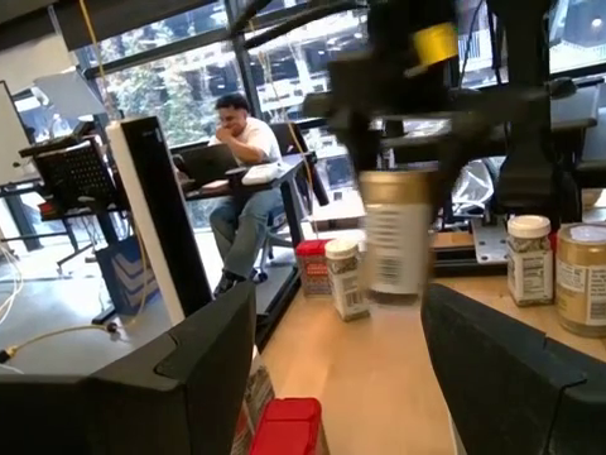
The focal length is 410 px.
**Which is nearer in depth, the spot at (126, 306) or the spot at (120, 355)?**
the spot at (120, 355)

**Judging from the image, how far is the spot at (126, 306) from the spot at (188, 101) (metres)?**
1.86 m

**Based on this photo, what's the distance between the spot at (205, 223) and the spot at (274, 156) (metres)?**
1.10 m

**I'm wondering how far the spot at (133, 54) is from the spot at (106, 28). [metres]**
0.30 m

